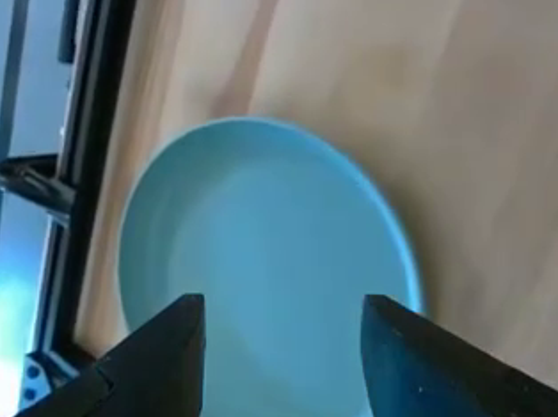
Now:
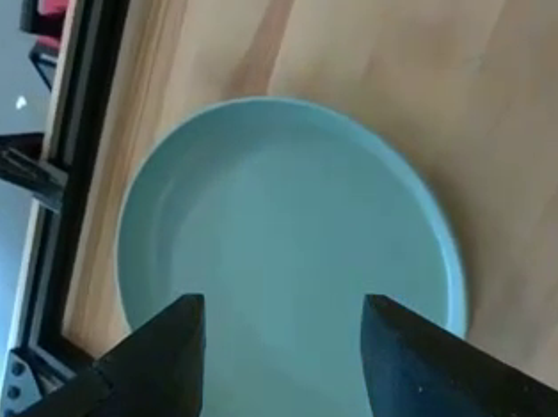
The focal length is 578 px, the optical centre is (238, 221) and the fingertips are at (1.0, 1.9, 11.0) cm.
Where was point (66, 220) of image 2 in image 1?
[75, 235]
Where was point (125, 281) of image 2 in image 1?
[125, 288]
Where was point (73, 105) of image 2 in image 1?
[80, 128]
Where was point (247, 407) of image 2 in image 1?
[240, 409]
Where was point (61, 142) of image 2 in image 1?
[70, 162]
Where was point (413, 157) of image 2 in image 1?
[375, 174]
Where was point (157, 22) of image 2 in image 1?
[152, 52]
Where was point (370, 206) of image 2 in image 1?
[341, 220]
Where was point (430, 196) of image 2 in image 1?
[386, 210]
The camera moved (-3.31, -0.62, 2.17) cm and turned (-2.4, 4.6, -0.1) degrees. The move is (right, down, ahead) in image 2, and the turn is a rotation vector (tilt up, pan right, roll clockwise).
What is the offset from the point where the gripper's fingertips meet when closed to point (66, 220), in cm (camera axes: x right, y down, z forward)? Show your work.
Same point in image 1: (75, 235)
Lens distortion: small
Without the rotation = (75, 235) rotated by (2.4, -4.6, 0.1) degrees = (24, 210)
Parallax in x = 24 - 66 = -42 px
Pixels from centre = 24 - 238 = -214 px
Depth = (focal length × move right - pixels from centre × move ahead) / parallax = (578 × (-3.31) - (-214) × 2.17) / (-42) = (-1913.18 - (-464.38)) / (-42) = -1448.8 / (-42) = 34.5 cm
Right of the camera = (x - centre x) × depth / focal length = (66 - 238) × 34.5 / 578 = -10.3 cm
Down from the camera = (y - centre y) × depth / focal length = (220 - 221) × 34.5 / 578 = -0.1 cm
From the fingertips = (right, down, depth) - fingertips = (-10.3, -0.1, 34.5) - (1.0, 1.9, 11.0) = (-11.3, -2.0, 23.5) cm
Would closing now pinch that exact spot? no
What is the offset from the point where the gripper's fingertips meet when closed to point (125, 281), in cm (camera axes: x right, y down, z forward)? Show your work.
Same point in image 1: (125, 288)
Lens distortion: small
Without the rotation = (125, 288) rotated by (2.4, -4.6, 0.1) degrees = (76, 264)
Parallax in x = 76 - 125 = -49 px
Pixels from centre = 76 - 238 = -162 px
Depth = (focal length × move right - pixels from centre × move ahead) / parallax = (578 × (-3.31) - (-162) × 2.17) / (-49) = (-1913.18 - (-351.54)) / (-49) = -1561.64 / (-49) = 31.9 cm
Right of the camera = (x - centre x) × depth / focal length = (125 - 238) × 31.9 / 578 = -6.2 cm
Down from the camera = (y - centre y) × depth / focal length = (281 - 221) × 31.9 / 578 = 3.3 cm
From the fingertips = (right, down, depth) - fingertips = (-6.2, 3.3, 31.9) - (1.0, 1.9, 11.0) = (-7.2, 1.4, 20.9) cm
Would closing now pinch that exact spot? no
